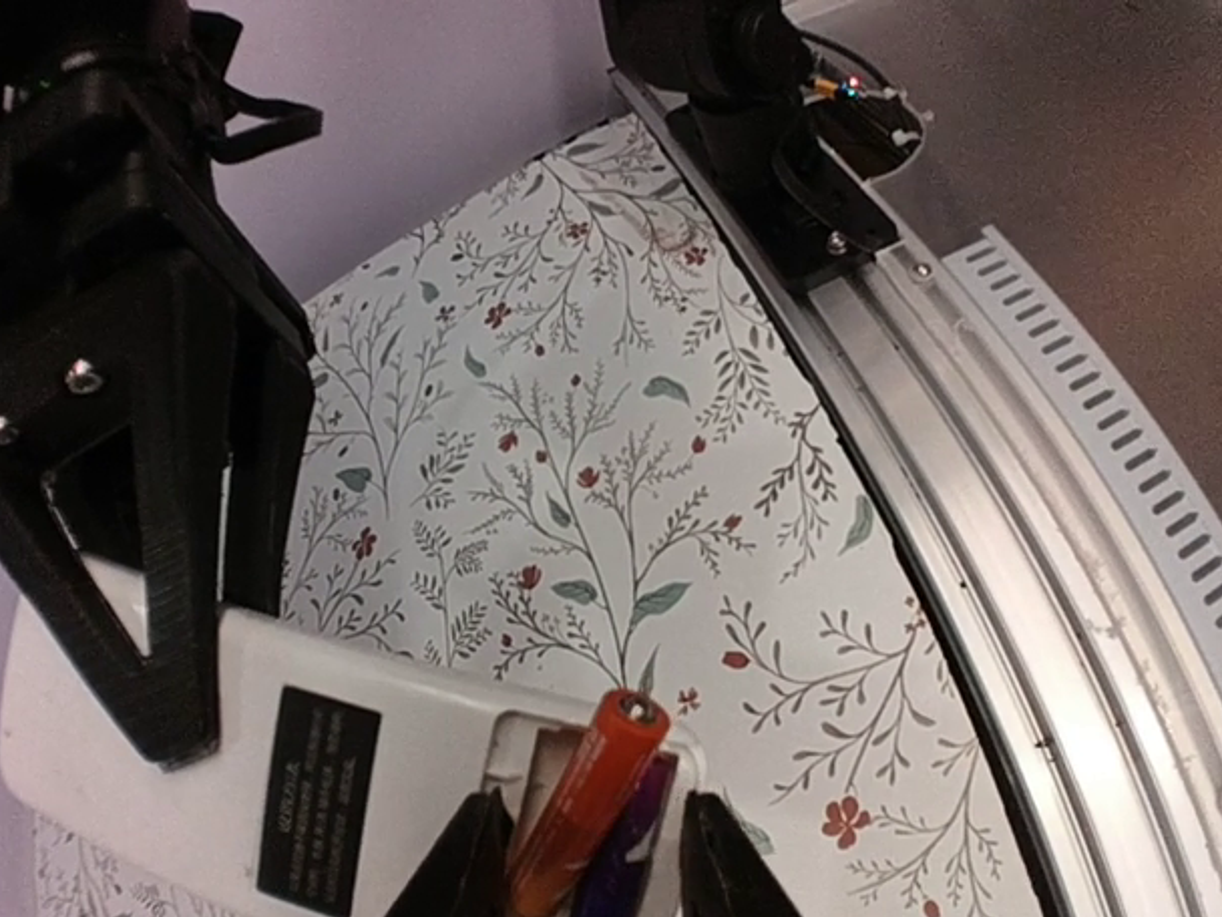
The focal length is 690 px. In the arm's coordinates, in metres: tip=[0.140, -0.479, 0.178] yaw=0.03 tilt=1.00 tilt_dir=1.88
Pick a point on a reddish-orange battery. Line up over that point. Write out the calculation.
Reddish-orange battery: pixel (581, 805)
Where the gripper would land: (593, 827)
Error right in the image ≈ 0.002 m
Error up in the image ≈ 0.003 m
Image right, in the arm's axes = (cos(yaw), sin(yaw)) = (cos(0.03), sin(0.03)) = (1.000, 0.030)
Image up, in the arm's axes = (-sin(yaw), cos(yaw)) = (-0.030, 1.000)
Move = error right × image right + error up × image up = 0.002 × (1.000, 0.030) + 0.003 × (-0.030, 1.000) = (0.002, 0.003) m
Goal = tip + move = (0.140, -0.479) + (0.002, 0.003) = (0.142, -0.476) m
Distance to move = √(0.002² + 0.003²) = 0.004 m
Lined up already (within 0.02 m)? 0.004 < 0.02, so yes
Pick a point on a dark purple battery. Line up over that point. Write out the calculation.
Dark purple battery: pixel (628, 855)
Where the gripper would land: (593, 827)
Error right in the image ≈ 0.004 m
Error up in the image ≈ -0.004 m
Image right, in the arm's axes = (cos(yaw), sin(yaw)) = (cos(0.03), sin(0.03)) = (1.000, 0.030)
Image up, in the arm's axes = (-sin(yaw), cos(yaw)) = (-0.030, 1.000)
Move = error right × image right + error up × image up = 0.004 × (1.000, 0.030) + (-0.004) × (-0.030, 1.000) = (0.004, -0.004) m
Goal = tip + move = (0.140, -0.479) + (0.004, -0.004) = (0.144, -0.483) m
Distance to move = √(0.004² + (-0.004)²) = 0.006 m
Lined up already (within 0.02 m)? 0.006 < 0.02, so yes
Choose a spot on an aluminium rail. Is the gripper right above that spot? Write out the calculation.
Aluminium rail: pixel (999, 503)
Where the gripper would land: (593, 827)
Error right in the image ≈ 0.105 m
Error up in the image ≈ 0.110 m
Image right, in the arm's axes = (cos(yaw), sin(yaw)) = (cos(0.03), sin(0.03)) = (1.000, 0.030)
Image up, in the arm's axes = (-sin(yaw), cos(yaw)) = (-0.030, 1.000)
Move = error right × image right + error up × image up = 0.105 × (1.000, 0.030) + 0.110 × (-0.030, 1.000) = (0.102, 0.113) m
Goal = tip + move = (0.140, -0.479) + (0.102, 0.113) = (0.242, -0.366) m
Distance to move = √(0.102² + 0.113²) = 0.152 m
Lined up (within 0.02 m)? 0.152 ≥ 0.02, so no
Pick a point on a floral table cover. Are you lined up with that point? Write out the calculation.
Floral table cover: pixel (618, 463)
Where the gripper would land: (593, 827)
Error right in the image ≈ -0.063 m (measured parallel to the ground, though from here the point appears right of the landing spot)
Error up in the image ≈ 0.167 m
Image right, in the arm's axes = (cos(yaw), sin(yaw)) = (cos(0.03), sin(0.03)) = (1.000, 0.030)
Image up, in the arm's axes = (-sin(yaw), cos(yaw)) = (-0.030, 1.000)
Move = error right × image right + error up × image up = -0.063 × (1.000, 0.030) + 0.167 × (-0.030, 1.000) = (-0.068, 0.165) m
Goal = tip + move = (0.140, -0.479) + (-0.068, 0.165) = (0.072, -0.314) m
Distance to move = √((-0.068)² + 0.165²) = 0.178 m
Lined up (within 0.02 m)? 0.178 ≥ 0.02, so no
